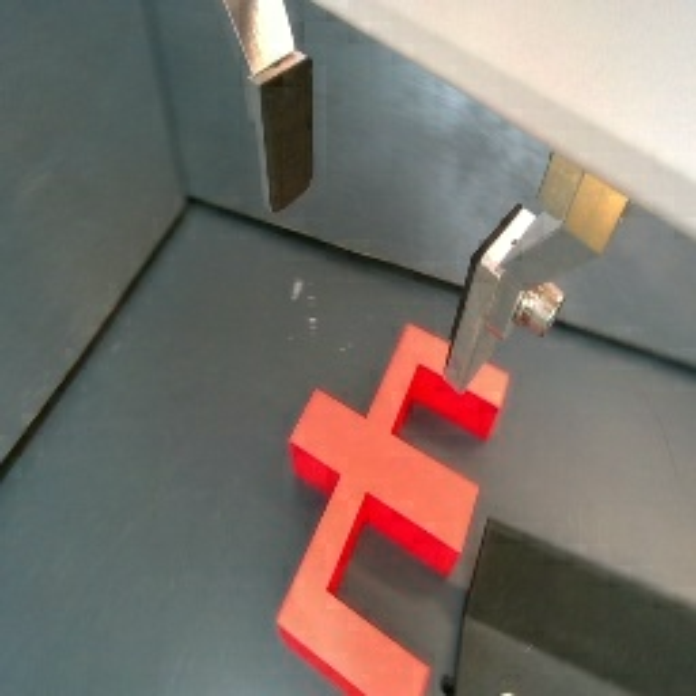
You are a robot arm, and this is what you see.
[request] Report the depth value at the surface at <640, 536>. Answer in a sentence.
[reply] Judging by eye, the surface at <640, 536> is 0.243 meters from the camera.
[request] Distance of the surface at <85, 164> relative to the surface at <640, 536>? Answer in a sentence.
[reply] A straight line from the surface at <640, 536> to the surface at <85, 164> would be 0.412 meters long.
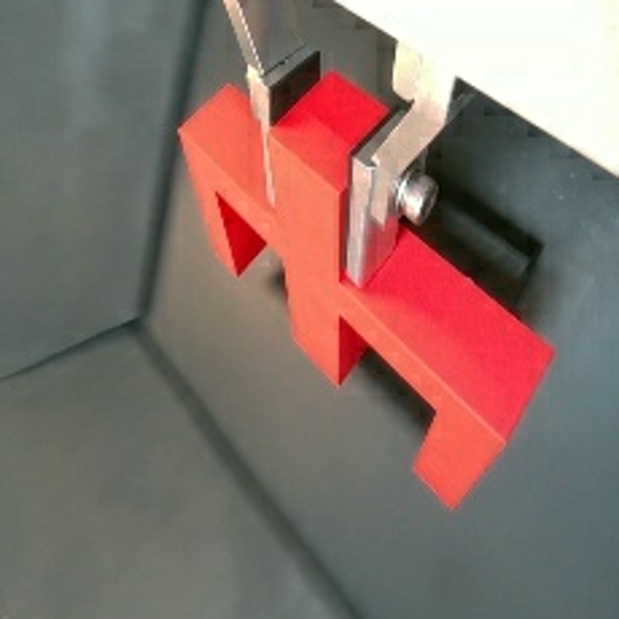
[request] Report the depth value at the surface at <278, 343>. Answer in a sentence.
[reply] Judging by eye, the surface at <278, 343> is 0.313 meters from the camera.
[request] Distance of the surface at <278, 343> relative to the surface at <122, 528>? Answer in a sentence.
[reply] A straight line from the surface at <122, 528> to the surface at <278, 343> would be 0.182 meters long.
